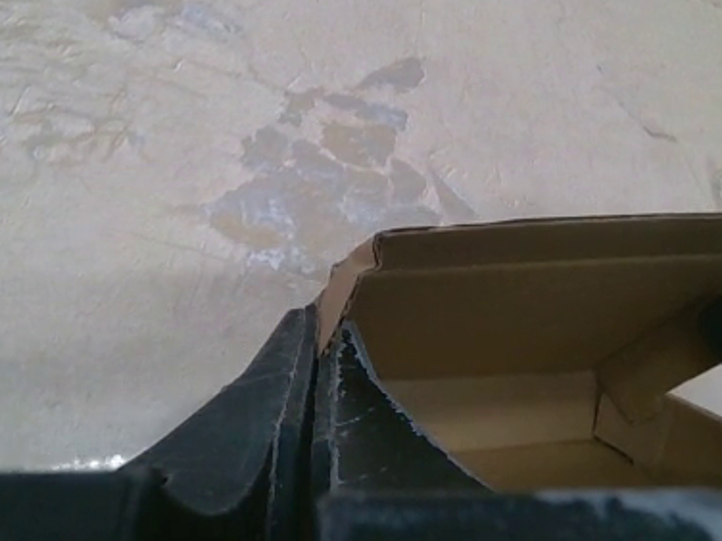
pixel x=640, y=315 camera range (millimeters) ... 205
camera-to-pixel x=638, y=277 distance (millimeters) ... 180
nearest pick (pixel x=200, y=277, pixel x=402, y=302) ... pixel x=402, y=302
lens-to-pixel x=626, y=116 distance (millimeters) ... 331
pixel x=586, y=451 observed depth (millimeters) ... 237
